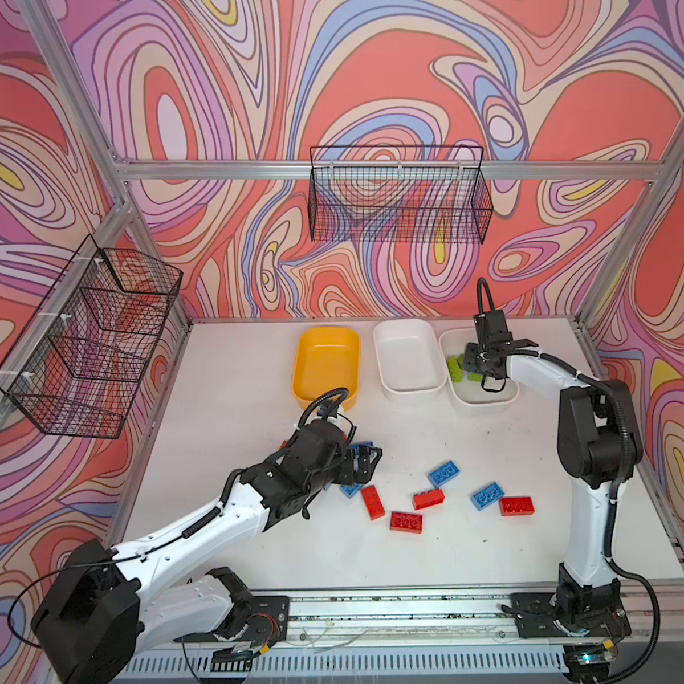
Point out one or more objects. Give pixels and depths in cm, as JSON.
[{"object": "aluminium rail at front", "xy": [376, 635], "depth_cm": 73.6}]
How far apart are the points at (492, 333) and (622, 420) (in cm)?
31.1
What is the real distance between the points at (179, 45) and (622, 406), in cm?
97.8
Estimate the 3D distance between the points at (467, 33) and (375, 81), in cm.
18.6
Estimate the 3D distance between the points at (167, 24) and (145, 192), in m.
0.348
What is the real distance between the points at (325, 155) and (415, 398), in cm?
61.0
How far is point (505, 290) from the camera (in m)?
1.213
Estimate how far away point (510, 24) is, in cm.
77.0
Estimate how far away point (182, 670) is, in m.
0.698
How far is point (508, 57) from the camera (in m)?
0.805
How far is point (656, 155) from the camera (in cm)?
93.0
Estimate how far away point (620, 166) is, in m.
0.936
